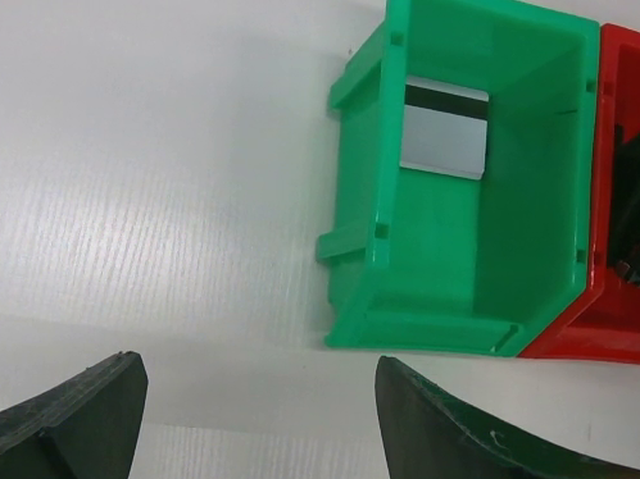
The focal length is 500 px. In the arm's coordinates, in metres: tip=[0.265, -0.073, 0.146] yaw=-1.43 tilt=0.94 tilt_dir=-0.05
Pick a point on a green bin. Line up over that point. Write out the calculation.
Green bin: pixel (445, 263)
Where the gripper would land: (204, 342)
Offset right in the picture ≈ 0.155 m
Offset up in the picture ≈ 0.051 m
Picture right, in the arm's axes = (cos(yaw), sin(yaw)) = (cos(-1.43), sin(-1.43)) = (0.140, -0.990)
Picture up, in the arm's axes = (-sin(yaw), cos(yaw)) = (0.990, 0.140)
Move = offset right × picture right + offset up × picture up = 0.155 × (0.140, -0.990) + 0.051 × (0.990, 0.140) = (0.072, -0.146) m
Goal = tip + move = (0.265, -0.073) + (0.072, -0.146) = (0.337, -0.219) m
Distance to move = √(0.072² + (-0.146)²) = 0.163 m
Already lined up (within 0.02 m)? 0.163 ≥ 0.02, so no
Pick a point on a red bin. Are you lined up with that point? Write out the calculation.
Red bin: pixel (620, 322)
Where the gripper would land: (204, 342)
Offset right in the picture ≈ 0.251 m
Offset up in the picture ≈ 0.013 m
Picture right, in the arm's axes = (cos(yaw), sin(yaw)) = (cos(-1.43), sin(-1.43)) = (0.140, -0.990)
Picture up, in the arm's axes = (-sin(yaw), cos(yaw)) = (0.990, 0.140)
Move = offset right × picture right + offset up × picture up = 0.251 × (0.140, -0.990) + 0.013 × (0.990, 0.140) = (0.048, -0.247) m
Goal = tip + move = (0.265, -0.073) + (0.048, -0.247) = (0.313, -0.320) m
Distance to move = √(0.048² + (-0.247)²) = 0.252 m
Lined up (within 0.02 m)? 0.252 ≥ 0.02, so no
